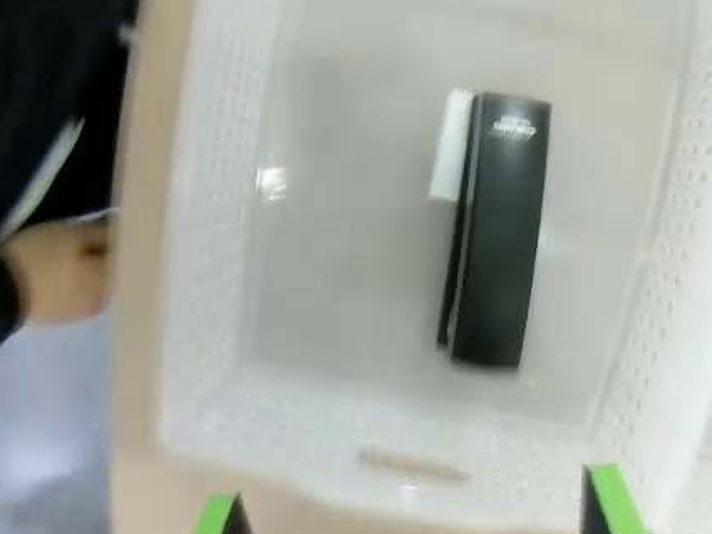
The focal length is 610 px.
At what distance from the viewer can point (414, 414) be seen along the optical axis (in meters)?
0.295

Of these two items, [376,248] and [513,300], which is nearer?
[513,300]

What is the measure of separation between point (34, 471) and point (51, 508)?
11.7 centimetres

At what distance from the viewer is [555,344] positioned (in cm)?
28.7

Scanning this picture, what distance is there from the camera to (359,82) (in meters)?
0.271

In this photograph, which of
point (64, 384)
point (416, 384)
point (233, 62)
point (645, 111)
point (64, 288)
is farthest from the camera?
point (64, 384)

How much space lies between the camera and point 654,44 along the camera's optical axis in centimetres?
25.3

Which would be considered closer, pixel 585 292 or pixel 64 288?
pixel 585 292

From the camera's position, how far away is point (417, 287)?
0.288 meters

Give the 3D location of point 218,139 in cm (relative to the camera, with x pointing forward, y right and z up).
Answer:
(22.7, -5.3, 4.9)

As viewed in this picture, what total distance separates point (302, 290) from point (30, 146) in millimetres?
186

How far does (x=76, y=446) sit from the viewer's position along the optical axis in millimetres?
1398

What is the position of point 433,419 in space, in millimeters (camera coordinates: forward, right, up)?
(294, 38, -75)

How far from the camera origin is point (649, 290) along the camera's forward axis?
0.268 meters

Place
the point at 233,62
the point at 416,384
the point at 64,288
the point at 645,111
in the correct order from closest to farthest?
the point at 233,62, the point at 645,111, the point at 416,384, the point at 64,288

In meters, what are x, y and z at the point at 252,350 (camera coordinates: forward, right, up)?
(0.298, -0.052, -0.041)

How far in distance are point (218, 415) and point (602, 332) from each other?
188mm

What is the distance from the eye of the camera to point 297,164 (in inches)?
11.02

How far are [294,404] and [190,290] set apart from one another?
8.7cm

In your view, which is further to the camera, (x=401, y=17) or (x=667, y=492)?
(x=401, y=17)

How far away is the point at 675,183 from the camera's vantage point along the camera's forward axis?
10.03 inches

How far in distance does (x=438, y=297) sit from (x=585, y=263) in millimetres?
73

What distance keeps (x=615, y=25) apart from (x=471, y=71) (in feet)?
0.242
